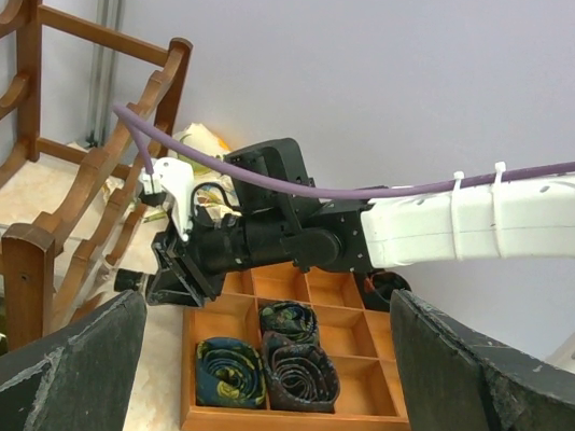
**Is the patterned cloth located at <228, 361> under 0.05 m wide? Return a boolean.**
False

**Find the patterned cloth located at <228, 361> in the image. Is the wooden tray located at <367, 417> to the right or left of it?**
Right

